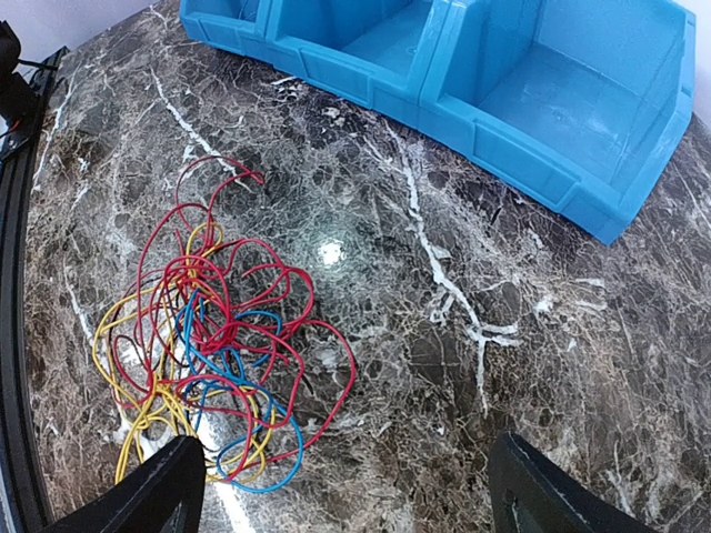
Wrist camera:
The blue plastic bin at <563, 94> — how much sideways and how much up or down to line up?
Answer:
Roughly 200 millimetres to the right and 107 millimetres up.
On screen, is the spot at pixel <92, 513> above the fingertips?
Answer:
No.
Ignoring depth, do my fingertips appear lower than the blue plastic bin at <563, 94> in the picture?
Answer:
Yes.
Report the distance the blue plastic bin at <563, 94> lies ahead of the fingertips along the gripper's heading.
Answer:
Looks like 266 millimetres.
